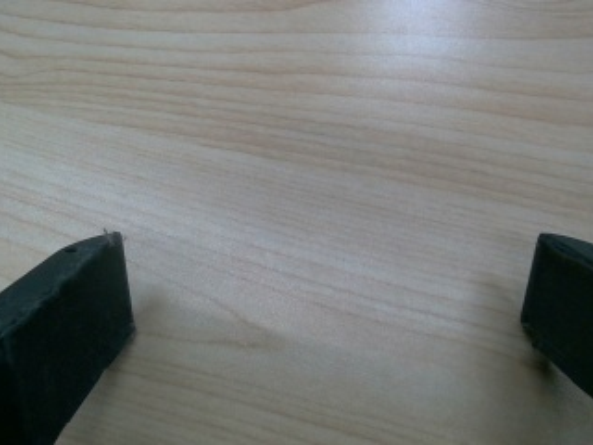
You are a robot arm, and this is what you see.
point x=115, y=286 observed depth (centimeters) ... 7.8
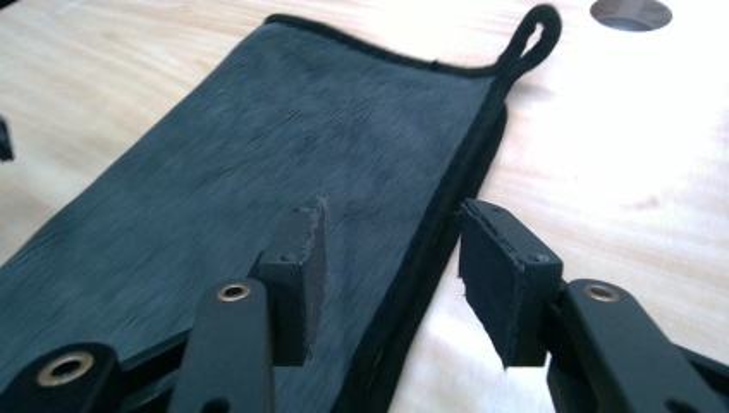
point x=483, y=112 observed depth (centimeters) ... 20.8
